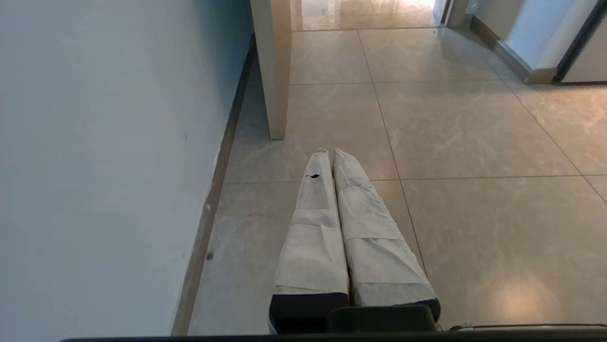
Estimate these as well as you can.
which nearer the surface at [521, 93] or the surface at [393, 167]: the surface at [393, 167]
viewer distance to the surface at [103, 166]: 0.462 metres
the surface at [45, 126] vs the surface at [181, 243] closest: the surface at [45, 126]
